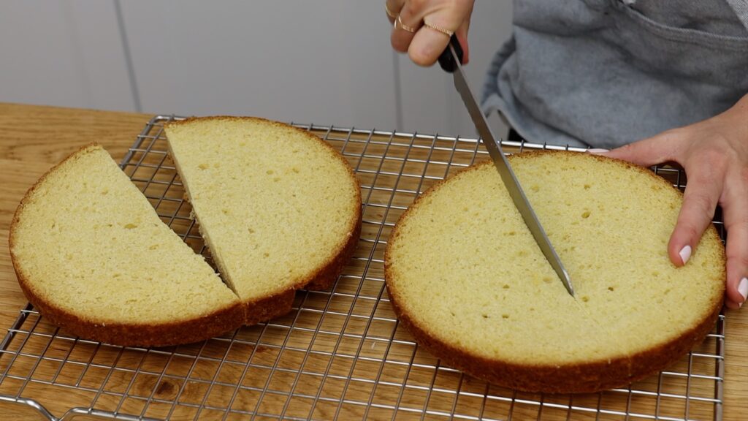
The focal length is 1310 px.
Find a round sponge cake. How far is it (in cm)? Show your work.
Position in the image: (522, 295)
Opposite edges: (384, 262), (722, 286)
Size in pixels = √((722 − 384)² + (286 − 262)²) = 339 px
Actual size ≈ 21.7 cm
Distance = focal length × actual size ÷ size in pixels = 1310 × 21.7 ÷ 339 = 83.9 cm
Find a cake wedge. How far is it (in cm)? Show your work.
Position in the image: (113, 262)
Opposite edges: (25, 196), (218, 333)
Size in pixels = √((218 − 25)² + (333 − 196)²) = 237 px
Actual size ≈ 15.7 cm
Distance = focal length × actual size ÷ size in pixels = 1310 × 15.7 ÷ 237 = 86.8 cm
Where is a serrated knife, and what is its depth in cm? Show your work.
Position in the image: (500, 158)
Opposite edges: (445, 49), (571, 294)
Size in pixels = √((571 − 445)² + (294 − 49)²) = 276 px
Actual size ≈ 19.0 cm
Distance = focal length × actual size ÷ size in pixels = 1310 × 19.0 ÷ 276 = 90.2 cm
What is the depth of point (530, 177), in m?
0.929
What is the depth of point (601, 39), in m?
1.050
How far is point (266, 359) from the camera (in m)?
0.835
